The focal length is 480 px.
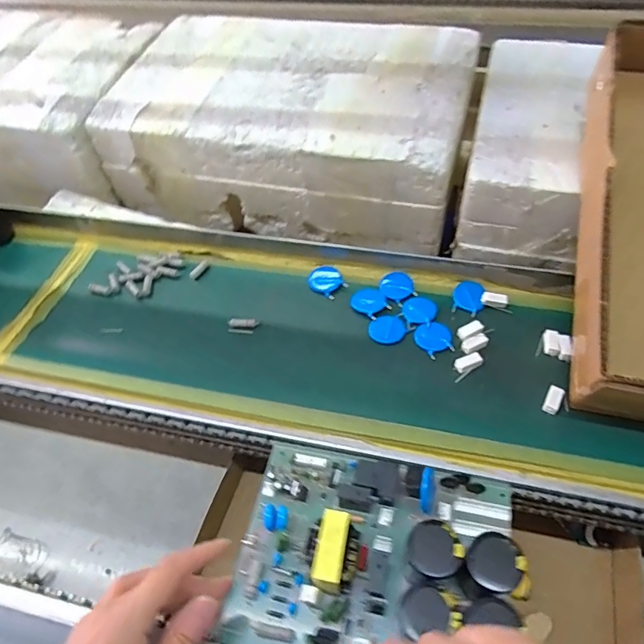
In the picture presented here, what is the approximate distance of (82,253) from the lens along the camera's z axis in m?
0.554

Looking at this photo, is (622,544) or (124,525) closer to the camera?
(622,544)

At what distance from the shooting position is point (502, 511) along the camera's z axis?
346 mm

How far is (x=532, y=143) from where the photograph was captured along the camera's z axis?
1.712ft

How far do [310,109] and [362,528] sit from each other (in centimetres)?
46.3

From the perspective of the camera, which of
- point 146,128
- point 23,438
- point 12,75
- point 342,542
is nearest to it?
point 342,542

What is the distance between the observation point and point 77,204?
636 millimetres

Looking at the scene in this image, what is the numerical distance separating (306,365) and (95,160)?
1.423 ft

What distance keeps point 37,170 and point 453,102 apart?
557mm

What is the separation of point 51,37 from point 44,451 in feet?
2.048

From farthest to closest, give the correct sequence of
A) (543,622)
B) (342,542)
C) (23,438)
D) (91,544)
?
(23,438) > (91,544) > (543,622) > (342,542)

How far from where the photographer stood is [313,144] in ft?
1.770

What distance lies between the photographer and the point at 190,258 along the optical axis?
0.537m

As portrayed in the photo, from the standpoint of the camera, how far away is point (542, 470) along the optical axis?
1.164 feet

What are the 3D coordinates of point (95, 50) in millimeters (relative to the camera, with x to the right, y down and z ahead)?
(-330, -395, 721)

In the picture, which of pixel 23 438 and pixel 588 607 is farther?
pixel 23 438

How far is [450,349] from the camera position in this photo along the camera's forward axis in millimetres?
430

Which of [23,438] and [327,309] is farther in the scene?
[23,438]

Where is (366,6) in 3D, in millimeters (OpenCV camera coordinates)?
(95, -670, 1036)

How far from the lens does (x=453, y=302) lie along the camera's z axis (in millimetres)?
465

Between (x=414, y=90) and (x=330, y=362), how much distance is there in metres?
0.357

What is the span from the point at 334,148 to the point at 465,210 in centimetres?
16.0

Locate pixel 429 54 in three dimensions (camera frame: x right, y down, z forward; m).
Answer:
(0.141, -0.349, 0.633)
